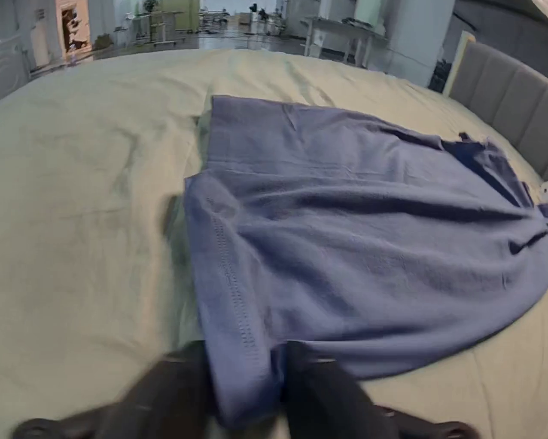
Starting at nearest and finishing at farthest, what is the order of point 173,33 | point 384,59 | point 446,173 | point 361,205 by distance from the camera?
1. point 361,205
2. point 446,173
3. point 384,59
4. point 173,33

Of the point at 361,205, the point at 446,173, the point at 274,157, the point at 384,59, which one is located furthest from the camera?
the point at 384,59

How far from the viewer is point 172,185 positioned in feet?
0.595

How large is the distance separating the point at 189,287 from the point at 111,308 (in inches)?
1.86

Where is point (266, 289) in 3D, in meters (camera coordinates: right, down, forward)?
(-0.004, 0.036, 0.123)

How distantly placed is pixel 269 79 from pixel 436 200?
1.249ft

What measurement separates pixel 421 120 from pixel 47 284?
63.7cm

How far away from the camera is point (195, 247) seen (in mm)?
123

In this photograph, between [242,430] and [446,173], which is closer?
[242,430]

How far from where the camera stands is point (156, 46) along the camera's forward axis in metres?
3.731

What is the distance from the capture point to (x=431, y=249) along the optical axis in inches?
6.45

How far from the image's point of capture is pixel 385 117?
15.35 inches

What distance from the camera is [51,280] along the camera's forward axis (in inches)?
4.34

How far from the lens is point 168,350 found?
0.332 feet

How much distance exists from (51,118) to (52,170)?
0.671 ft

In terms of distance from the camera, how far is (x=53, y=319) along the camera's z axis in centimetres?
9.5

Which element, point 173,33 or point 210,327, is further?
point 173,33

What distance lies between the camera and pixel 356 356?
107mm

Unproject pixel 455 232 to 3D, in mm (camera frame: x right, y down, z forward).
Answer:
(168, 8, 188)

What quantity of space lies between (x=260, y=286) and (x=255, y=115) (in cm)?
20.7

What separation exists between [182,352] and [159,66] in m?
0.630

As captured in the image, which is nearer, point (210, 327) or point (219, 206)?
point (210, 327)

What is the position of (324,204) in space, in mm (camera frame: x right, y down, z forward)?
(36, -11, 173)
